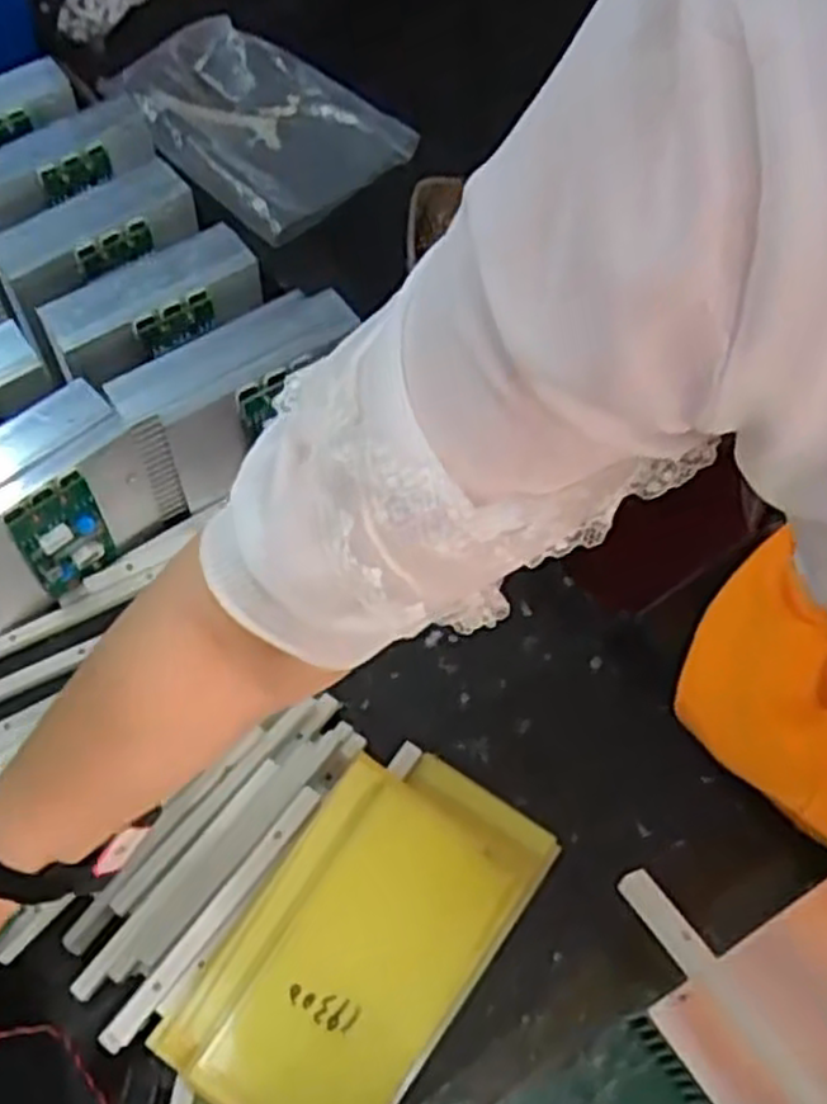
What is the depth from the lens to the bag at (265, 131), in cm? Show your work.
Edge pixels: (164, 40), (351, 198)
Physical size across the view ≈ 23.3 cm
Size in the image = sqrt((351 - 164)^2 + (198 - 40)^2) = 245 px
Focal length ≈ 960 px
Distance from the camera = focal length * physical size / size in the image = 960 * 23.3 / 245 = 91.3 cm
